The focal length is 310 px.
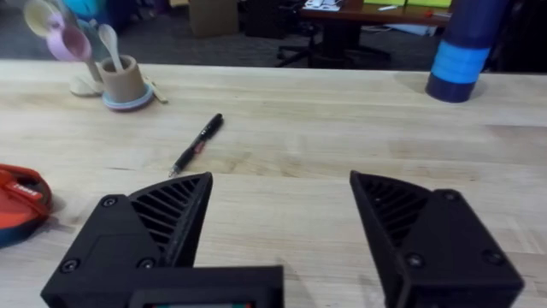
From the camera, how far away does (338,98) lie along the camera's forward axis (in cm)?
55.0

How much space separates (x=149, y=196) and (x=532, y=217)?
404mm

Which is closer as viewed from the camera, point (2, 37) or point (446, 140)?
point (446, 140)

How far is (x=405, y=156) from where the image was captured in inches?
17.02

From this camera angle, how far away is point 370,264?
0.308m

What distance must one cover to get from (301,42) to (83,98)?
2.709m

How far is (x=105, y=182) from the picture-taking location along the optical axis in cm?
39.6

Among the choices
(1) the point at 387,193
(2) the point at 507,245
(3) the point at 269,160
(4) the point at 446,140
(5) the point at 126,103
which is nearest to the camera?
(1) the point at 387,193

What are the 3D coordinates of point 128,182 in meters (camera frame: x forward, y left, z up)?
(0.396, 0.188, -0.042)

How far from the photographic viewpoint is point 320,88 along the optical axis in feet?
1.893

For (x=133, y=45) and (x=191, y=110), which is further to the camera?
(x=133, y=45)

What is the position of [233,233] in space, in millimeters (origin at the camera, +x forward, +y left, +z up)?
(338, 47, -90)

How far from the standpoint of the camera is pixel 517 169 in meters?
0.410

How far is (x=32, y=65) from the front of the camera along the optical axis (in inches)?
25.62

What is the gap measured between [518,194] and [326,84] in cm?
33.9

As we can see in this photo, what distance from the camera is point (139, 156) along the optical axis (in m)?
0.433

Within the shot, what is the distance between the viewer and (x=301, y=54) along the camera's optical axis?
250.3 centimetres

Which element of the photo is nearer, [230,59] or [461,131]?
[461,131]

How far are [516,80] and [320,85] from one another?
0.379m

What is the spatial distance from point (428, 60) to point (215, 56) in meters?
1.832

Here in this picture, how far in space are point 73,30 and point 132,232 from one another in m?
0.518

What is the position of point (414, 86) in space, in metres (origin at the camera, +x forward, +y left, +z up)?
(0.581, -0.254, 0.116)

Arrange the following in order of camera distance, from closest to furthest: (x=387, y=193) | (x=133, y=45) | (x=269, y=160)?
(x=387, y=193)
(x=269, y=160)
(x=133, y=45)
